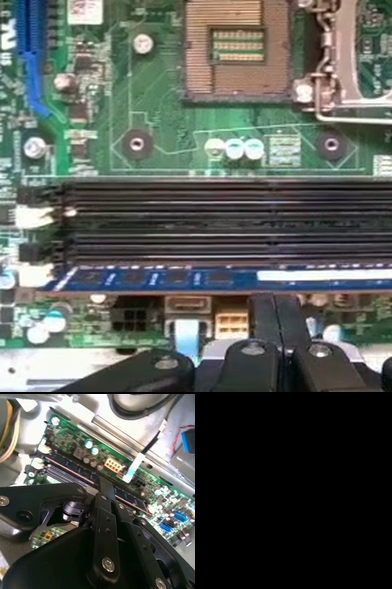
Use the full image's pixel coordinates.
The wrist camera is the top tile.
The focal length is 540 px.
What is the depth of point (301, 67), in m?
0.206
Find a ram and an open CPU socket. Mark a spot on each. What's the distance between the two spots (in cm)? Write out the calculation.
Ram: at (236, 278), depth: about 18.9 cm
Open CPU socket: at (236, 45), depth: about 20.5 cm
Gap across the image: about 8.5 cm
Depth gap = 20.5 - 18.9 = 1.6 cm
Distance = sqrt(gap across the image^2 + depth gap^2) = sqrt(8.5^2 + 1.6^2) = 8.6 cm
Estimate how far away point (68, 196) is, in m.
0.199
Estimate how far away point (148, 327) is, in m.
0.209
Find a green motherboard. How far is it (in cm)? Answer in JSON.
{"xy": [141, 141], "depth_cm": 20.6}
